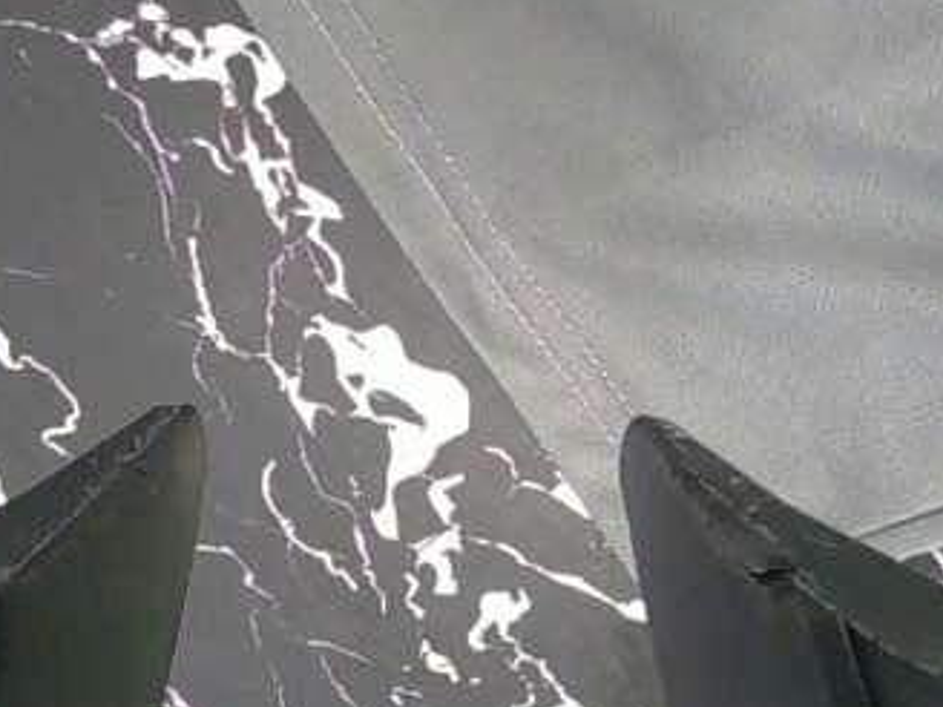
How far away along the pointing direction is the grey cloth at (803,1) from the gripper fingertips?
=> roughly 7.4 cm
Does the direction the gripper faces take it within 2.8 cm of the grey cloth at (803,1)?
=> no
